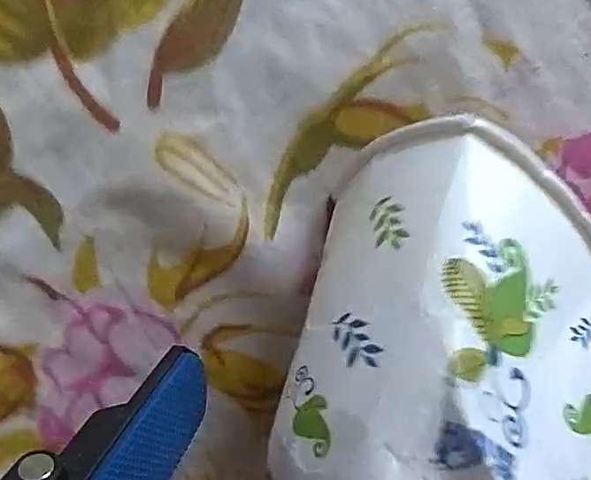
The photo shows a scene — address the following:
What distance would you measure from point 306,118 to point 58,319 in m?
0.076

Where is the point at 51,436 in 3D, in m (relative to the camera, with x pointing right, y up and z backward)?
(-0.064, -0.049, -0.123)

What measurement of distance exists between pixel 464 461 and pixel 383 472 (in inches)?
0.44

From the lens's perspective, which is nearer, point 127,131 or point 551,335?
point 551,335

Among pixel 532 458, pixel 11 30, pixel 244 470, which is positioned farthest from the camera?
pixel 244 470

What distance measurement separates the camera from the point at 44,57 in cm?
11.3

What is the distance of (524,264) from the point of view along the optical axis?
9.0 centimetres

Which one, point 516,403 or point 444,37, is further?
point 444,37

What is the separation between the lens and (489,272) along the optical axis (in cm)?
8.4

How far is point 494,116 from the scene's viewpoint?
0.130m

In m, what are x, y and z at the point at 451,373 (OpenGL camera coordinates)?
(0.021, -0.019, -0.073)

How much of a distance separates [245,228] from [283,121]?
2.6cm

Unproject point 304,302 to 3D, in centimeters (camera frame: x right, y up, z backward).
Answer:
(0.2, -1.5, -12.9)

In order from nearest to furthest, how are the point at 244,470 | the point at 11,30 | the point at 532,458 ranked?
the point at 532,458, the point at 11,30, the point at 244,470

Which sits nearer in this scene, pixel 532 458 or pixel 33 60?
pixel 532 458

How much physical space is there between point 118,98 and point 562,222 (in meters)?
0.100

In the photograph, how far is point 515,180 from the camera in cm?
9.7

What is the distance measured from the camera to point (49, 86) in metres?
0.114

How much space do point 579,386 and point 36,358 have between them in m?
0.120

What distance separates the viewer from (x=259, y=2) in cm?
11.8

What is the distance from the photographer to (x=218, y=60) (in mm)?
119

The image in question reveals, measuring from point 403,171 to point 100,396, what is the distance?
0.293ft

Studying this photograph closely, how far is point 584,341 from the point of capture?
3.81 inches
